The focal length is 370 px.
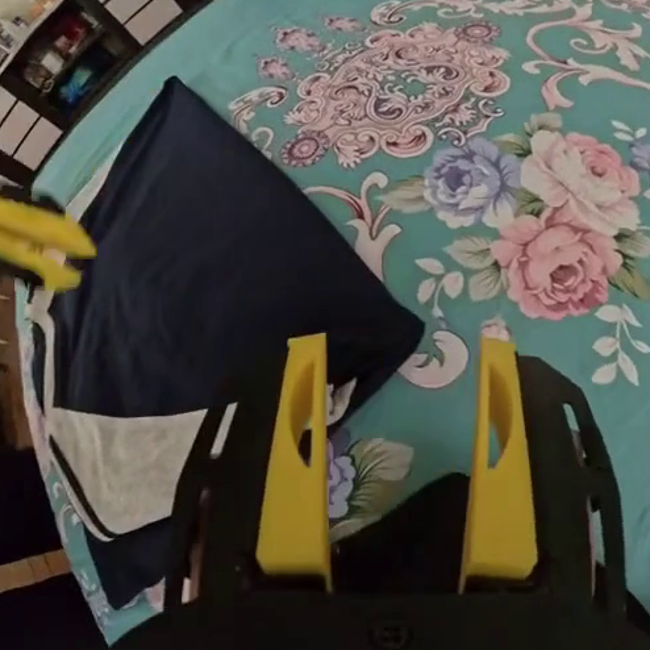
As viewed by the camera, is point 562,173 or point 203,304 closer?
point 562,173

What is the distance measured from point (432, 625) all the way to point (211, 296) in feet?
1.011

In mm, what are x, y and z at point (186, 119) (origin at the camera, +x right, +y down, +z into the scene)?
(-187, -264, 428)

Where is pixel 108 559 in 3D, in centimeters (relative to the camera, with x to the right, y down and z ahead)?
(-22.6, 22.5, 29.3)

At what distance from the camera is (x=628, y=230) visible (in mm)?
190

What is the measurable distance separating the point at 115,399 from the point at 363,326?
0.267 meters

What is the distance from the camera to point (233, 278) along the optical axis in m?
0.313

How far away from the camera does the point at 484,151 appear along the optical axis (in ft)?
0.825

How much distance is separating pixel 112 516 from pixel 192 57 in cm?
67.1

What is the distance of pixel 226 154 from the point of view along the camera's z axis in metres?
0.369

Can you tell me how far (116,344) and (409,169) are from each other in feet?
1.086

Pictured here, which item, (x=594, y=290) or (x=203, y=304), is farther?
(x=203, y=304)

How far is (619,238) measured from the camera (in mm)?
192

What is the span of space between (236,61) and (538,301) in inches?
20.16

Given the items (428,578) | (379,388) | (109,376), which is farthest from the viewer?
(109,376)

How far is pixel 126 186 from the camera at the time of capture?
1.458 ft

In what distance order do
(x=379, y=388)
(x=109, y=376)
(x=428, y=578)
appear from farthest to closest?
1. (x=109, y=376)
2. (x=379, y=388)
3. (x=428, y=578)

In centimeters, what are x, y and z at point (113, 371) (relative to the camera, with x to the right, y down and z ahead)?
(-22.1, 4.5, 35.3)

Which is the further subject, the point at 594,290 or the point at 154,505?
the point at 154,505

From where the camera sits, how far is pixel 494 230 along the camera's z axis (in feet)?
0.761

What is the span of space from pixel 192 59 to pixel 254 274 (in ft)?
1.604

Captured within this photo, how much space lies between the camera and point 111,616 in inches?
11.24

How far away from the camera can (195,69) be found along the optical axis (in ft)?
1.635
